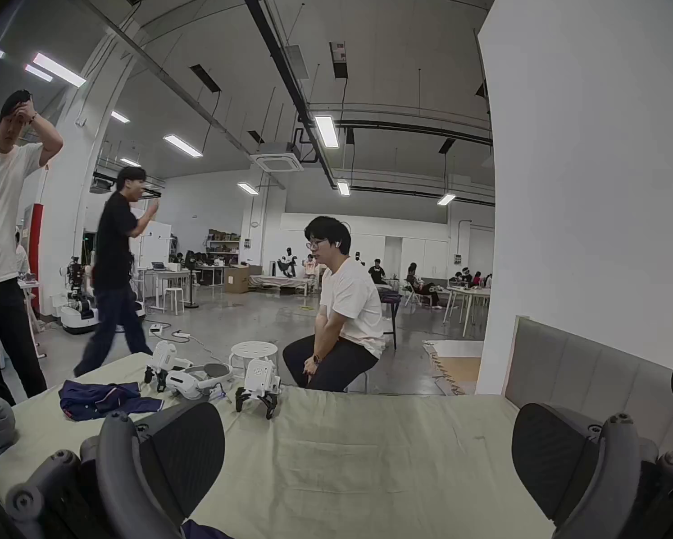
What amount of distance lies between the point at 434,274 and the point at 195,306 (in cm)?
692.1

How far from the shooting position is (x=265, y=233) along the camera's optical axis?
880.6 centimetres

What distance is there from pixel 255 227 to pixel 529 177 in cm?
880.9

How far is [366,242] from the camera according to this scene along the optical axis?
829.2 centimetres

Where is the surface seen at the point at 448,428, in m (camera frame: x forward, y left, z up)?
(0.719, -0.379, -0.558)

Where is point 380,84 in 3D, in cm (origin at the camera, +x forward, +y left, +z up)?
(495.5, -89.0, 437.0)

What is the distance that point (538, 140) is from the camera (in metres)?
0.871

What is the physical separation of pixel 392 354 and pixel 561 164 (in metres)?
2.738

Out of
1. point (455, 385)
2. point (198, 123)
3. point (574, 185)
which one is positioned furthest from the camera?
point (198, 123)

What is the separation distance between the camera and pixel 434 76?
434.2 cm

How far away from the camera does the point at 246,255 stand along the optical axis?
8785 mm

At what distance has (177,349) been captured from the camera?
8.231 feet

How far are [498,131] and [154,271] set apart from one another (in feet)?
17.612

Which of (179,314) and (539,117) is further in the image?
(179,314)

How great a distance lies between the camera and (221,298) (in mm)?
6197

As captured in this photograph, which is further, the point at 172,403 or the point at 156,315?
the point at 156,315

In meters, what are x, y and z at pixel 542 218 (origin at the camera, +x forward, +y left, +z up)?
(0.885, -0.915, 0.251)

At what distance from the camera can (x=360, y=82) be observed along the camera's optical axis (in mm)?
4999

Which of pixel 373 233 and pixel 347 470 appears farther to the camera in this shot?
pixel 373 233

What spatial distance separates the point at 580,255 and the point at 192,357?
314.8 centimetres

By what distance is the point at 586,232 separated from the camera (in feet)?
1.971

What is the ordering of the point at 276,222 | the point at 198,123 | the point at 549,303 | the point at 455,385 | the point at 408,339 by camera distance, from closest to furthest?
the point at 549,303 → the point at 455,385 → the point at 408,339 → the point at 198,123 → the point at 276,222

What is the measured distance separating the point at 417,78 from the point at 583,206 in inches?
224.86
